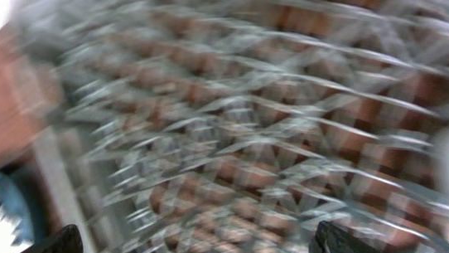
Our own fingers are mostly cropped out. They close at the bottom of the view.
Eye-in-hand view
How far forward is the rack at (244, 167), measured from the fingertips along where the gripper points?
21.0 centimetres in the pointing direction.
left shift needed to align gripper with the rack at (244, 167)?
No
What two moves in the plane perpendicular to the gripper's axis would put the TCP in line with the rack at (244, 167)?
Move the gripper 6.1 centimetres right and 8.2 centimetres down.
